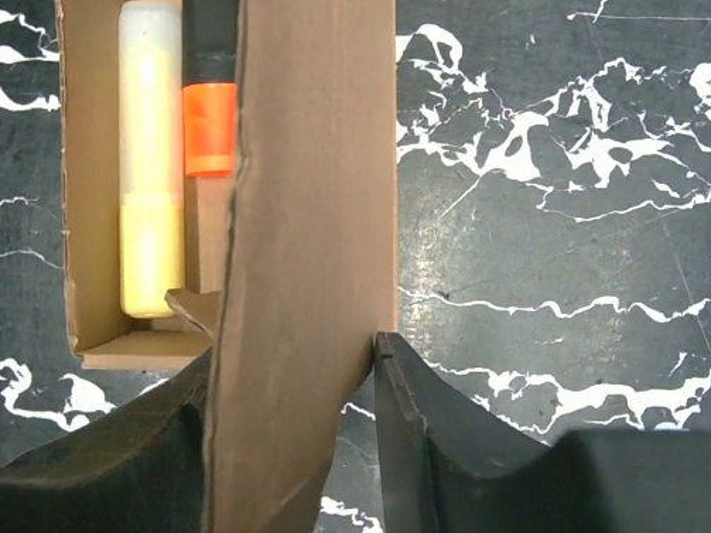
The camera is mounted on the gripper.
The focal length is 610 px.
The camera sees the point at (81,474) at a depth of 6 centimeters.
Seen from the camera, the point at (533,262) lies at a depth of 25 centimeters.
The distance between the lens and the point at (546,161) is 25 centimeters.
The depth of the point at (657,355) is 25 centimeters.
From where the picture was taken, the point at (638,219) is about 25 centimeters away.
